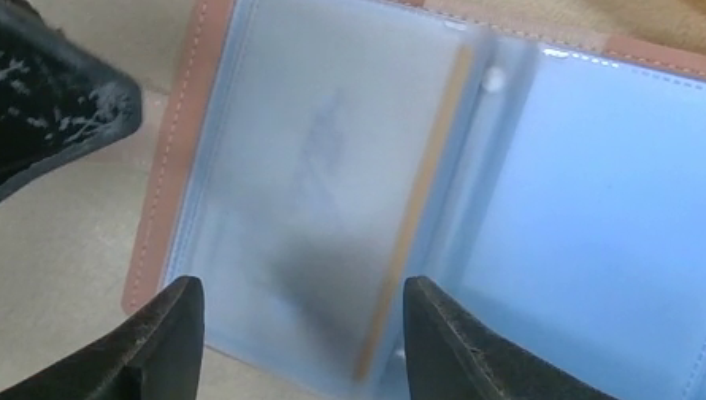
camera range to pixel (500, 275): 7 in
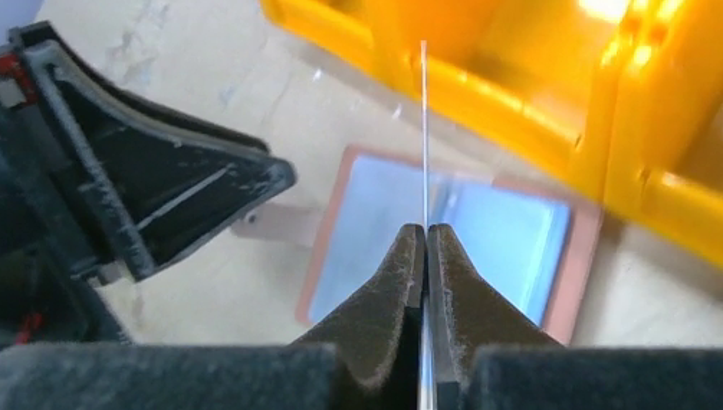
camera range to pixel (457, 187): 12 in
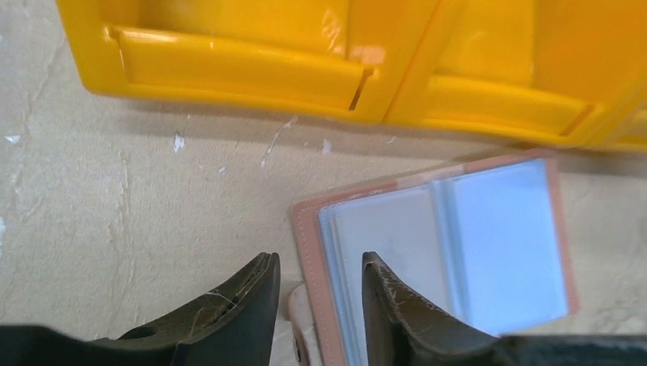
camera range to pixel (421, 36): 6 in
